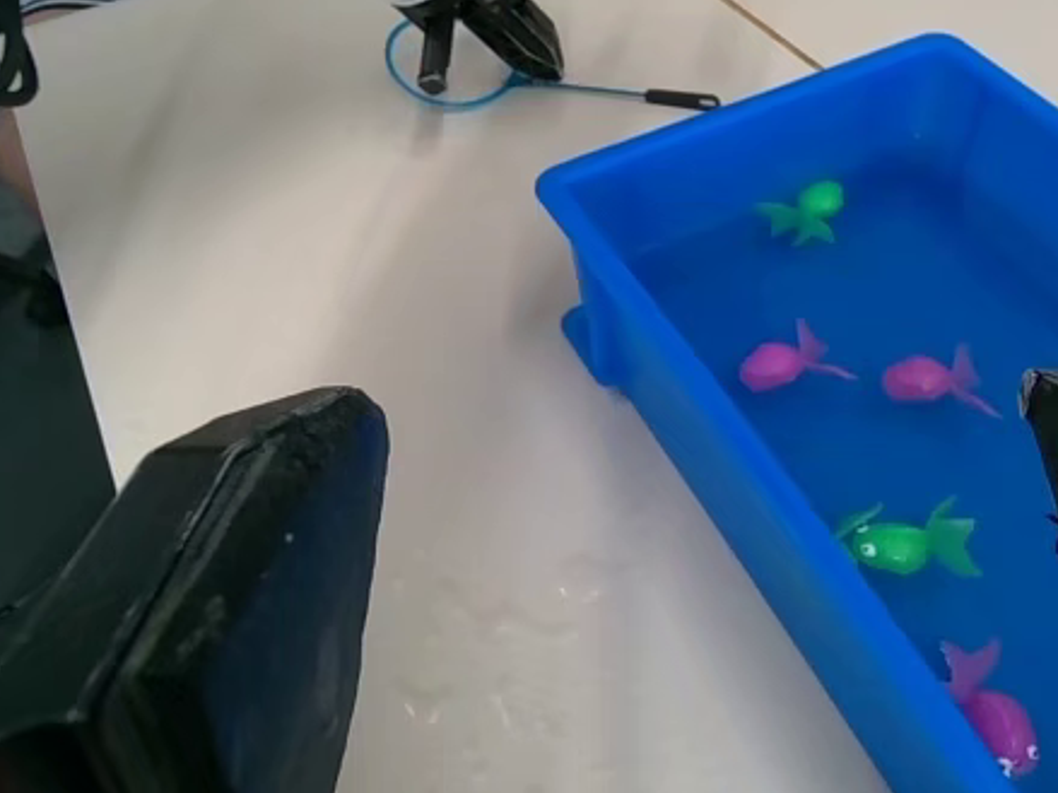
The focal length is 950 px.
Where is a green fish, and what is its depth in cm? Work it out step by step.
Location: (803, 218)
Opposite edges: (765, 216), (840, 210)
Span in the image = sqrt((840 - 765)^2 + (216 - 210)^2) = 75 px
True span: about 3.2 cm
Depth = focal length * true span / span in the image = 950 * 3.2 / 75 = 40.5 cm
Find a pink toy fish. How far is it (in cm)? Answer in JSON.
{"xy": [777, 362], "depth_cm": 35.8}
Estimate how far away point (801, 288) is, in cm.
39.7
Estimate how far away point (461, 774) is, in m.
0.289
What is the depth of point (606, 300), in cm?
33.1
